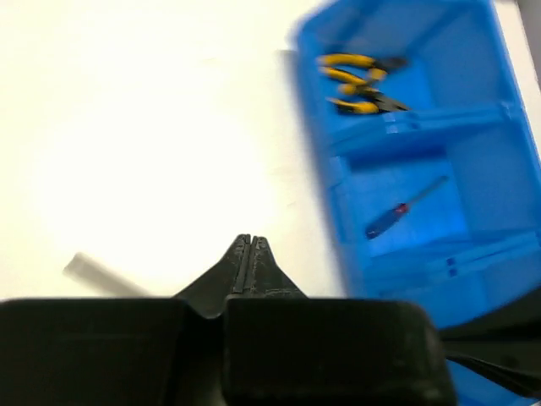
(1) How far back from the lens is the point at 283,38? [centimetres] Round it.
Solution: 44 centimetres
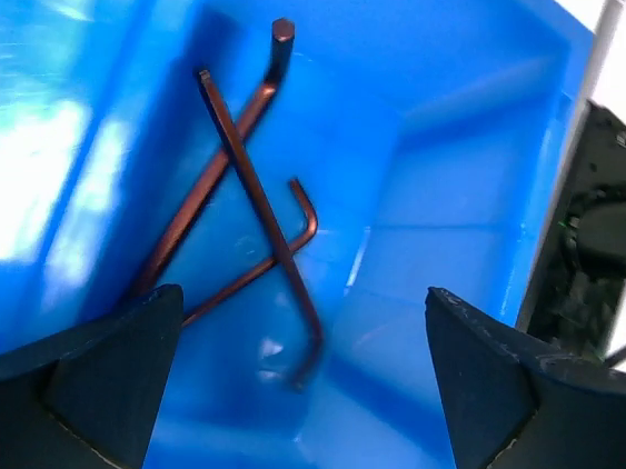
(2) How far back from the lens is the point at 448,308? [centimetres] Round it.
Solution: 12 centimetres
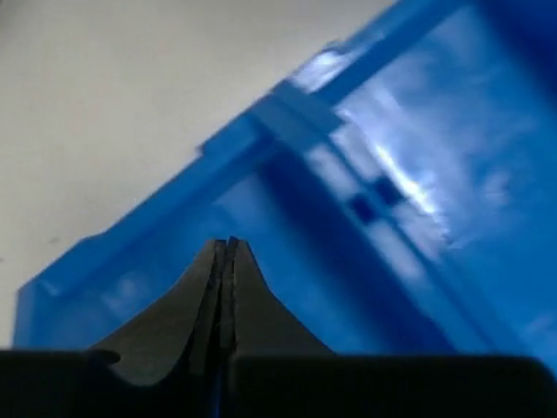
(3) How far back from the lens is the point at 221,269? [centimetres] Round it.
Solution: 12 centimetres
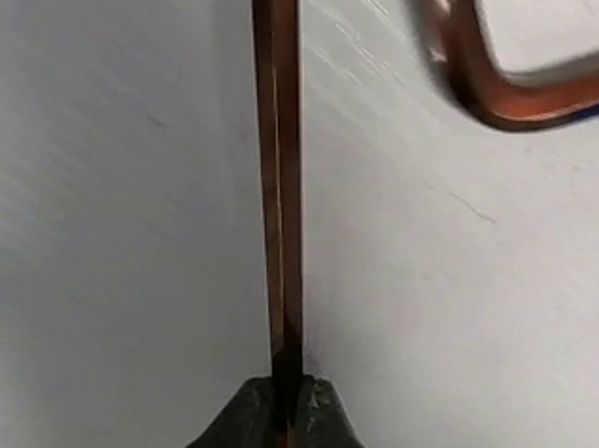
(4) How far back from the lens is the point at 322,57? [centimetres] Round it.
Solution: 12 centimetres
